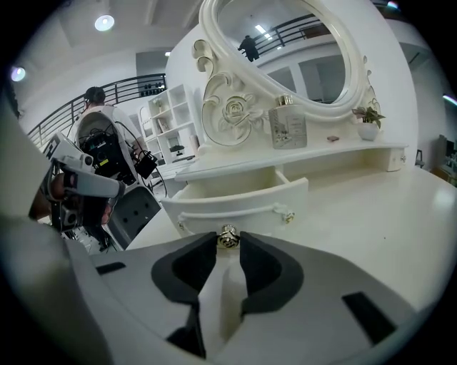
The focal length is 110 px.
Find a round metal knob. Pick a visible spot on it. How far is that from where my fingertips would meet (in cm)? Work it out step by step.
Where the fingertips would meet: pixel (221, 231), depth: about 10.7 cm
Round metal knob: pixel (227, 238), depth: about 8.5 cm
Ahead = object depth - fingertip depth = 8.5 - 10.7 = -2.2 cm
Right of the fingertips: about 0.6 cm
Down from the fingertips: about -0.4 cm
Straight-line distance = sqrt(ahead^2 + right^2 + down^2) = sqrt((-2.2)^2 + 0.6^2 + (-0.4)^2) = 2.3 cm
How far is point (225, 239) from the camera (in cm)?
8.6
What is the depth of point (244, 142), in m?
0.245
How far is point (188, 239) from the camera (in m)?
0.069
